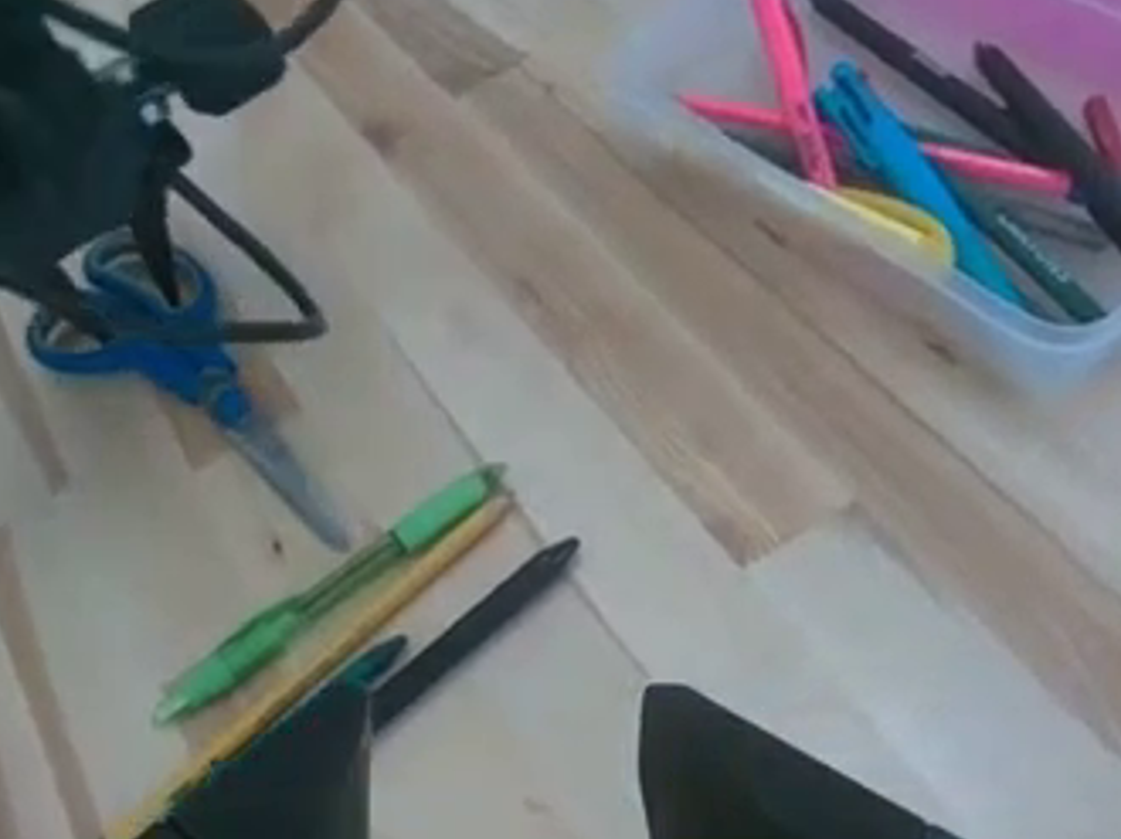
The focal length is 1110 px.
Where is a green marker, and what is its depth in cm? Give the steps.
Location: (283, 619)
Edges: (153, 719), (497, 466)
Size in the image = √((497 - 153)² + (719 - 466)²) = 427 px
Real size ≈ 14.3 cm
Distance = focal length · real size / size in the image = 1110 · 14.3 / 427 = 37.2 cm
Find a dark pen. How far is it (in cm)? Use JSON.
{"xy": [524, 585], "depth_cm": 35.5}
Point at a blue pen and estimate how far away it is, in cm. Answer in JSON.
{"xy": [864, 120], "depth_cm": 39.5}
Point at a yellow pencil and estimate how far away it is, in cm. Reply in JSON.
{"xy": [463, 534], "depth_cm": 37.2}
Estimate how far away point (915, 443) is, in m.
0.353
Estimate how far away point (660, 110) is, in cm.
42.9
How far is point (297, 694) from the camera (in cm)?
35.7
